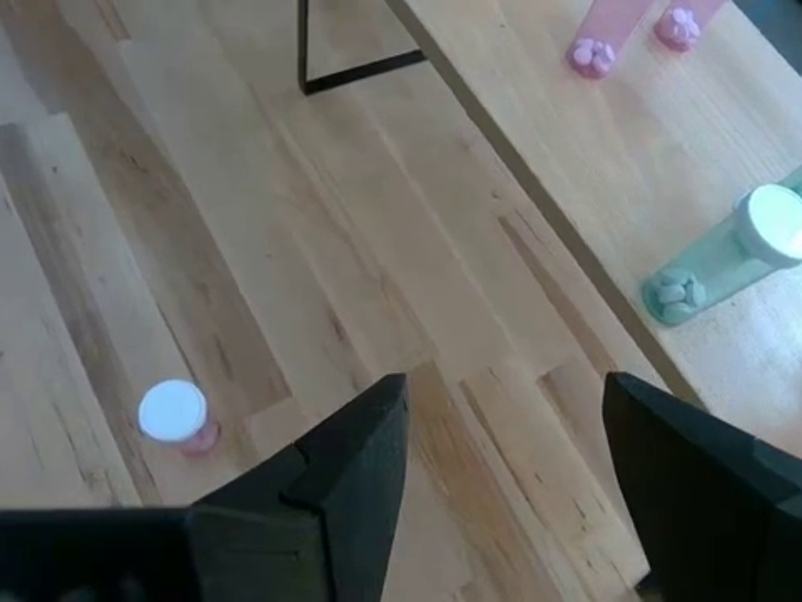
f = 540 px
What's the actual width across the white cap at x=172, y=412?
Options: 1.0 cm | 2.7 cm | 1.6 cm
2.7 cm
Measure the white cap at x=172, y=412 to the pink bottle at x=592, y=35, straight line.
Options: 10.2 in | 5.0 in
10.2 in
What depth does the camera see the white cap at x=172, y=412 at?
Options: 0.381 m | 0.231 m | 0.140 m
0.231 m
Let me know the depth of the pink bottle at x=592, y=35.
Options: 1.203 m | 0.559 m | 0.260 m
0.260 m
